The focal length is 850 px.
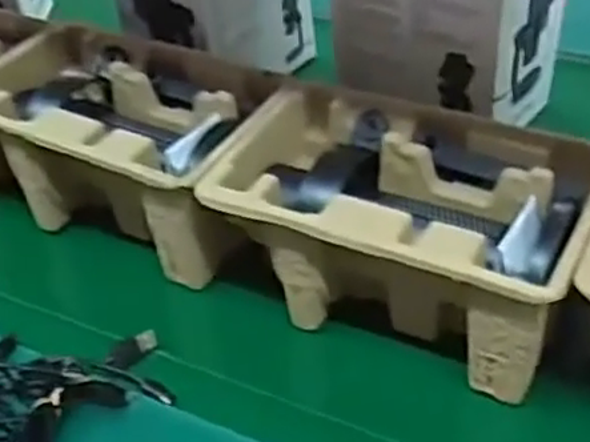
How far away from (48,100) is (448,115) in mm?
291

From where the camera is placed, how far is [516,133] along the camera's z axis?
53.8 centimetres

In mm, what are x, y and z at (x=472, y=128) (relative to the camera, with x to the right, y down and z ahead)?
(115, -60, 547)

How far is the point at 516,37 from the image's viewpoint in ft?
2.125

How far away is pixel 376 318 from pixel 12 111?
310 mm

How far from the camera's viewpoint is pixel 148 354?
21.93 inches

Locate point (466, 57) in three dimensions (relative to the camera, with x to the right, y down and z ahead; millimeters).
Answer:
(132, -126, 651)

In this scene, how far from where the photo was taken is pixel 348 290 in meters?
0.574

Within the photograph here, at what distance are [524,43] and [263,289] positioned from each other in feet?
0.927

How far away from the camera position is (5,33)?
0.727m

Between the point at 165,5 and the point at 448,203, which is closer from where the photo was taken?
the point at 448,203

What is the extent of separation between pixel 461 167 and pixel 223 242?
0.572 ft

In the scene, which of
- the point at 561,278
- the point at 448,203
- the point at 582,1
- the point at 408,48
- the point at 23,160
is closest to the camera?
the point at 561,278

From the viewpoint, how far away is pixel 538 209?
50.8 centimetres

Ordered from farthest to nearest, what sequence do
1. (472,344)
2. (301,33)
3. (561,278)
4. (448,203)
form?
(301,33), (448,203), (472,344), (561,278)

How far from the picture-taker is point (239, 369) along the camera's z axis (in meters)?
0.608

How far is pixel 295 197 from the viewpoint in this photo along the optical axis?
518mm

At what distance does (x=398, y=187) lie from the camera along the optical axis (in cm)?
54.9

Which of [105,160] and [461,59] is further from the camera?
[461,59]

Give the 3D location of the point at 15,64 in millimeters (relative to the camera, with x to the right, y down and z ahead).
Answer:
(-218, -122, 661)

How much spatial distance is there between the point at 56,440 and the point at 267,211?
18.0cm

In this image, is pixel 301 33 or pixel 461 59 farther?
pixel 301 33

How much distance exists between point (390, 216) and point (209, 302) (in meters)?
0.183
